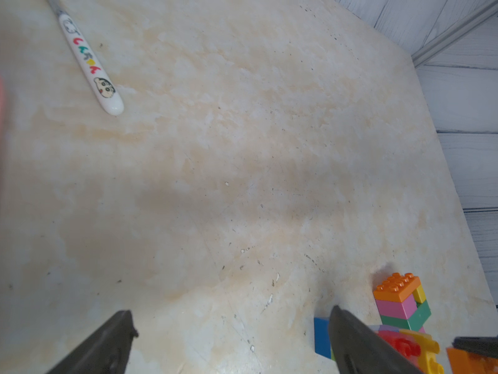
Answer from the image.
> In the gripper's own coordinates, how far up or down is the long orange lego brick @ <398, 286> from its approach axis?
5.0 inches down
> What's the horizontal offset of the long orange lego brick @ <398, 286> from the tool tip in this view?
8.7 inches to the right
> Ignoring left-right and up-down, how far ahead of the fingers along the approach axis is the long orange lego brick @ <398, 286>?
5.1 inches
